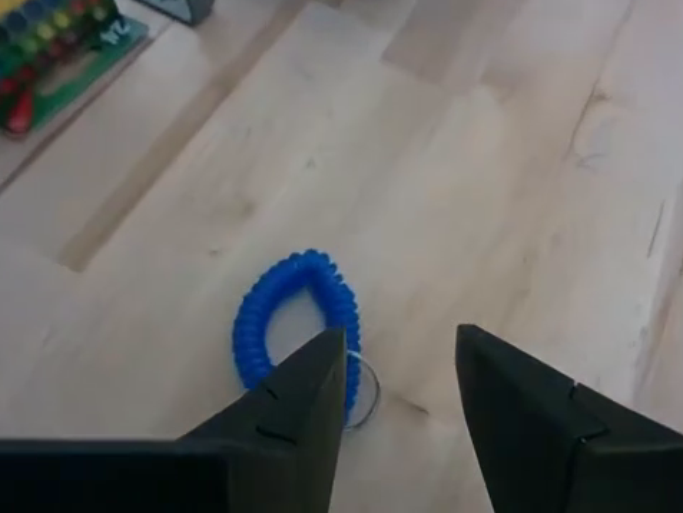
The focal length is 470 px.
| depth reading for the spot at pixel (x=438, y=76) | 8in |
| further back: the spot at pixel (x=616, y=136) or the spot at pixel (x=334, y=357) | the spot at pixel (x=616, y=136) |
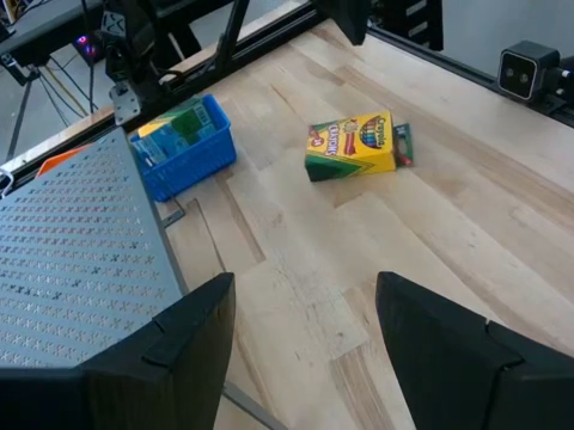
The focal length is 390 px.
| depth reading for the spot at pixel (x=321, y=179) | 18in |
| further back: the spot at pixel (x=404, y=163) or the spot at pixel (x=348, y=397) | the spot at pixel (x=404, y=163) |
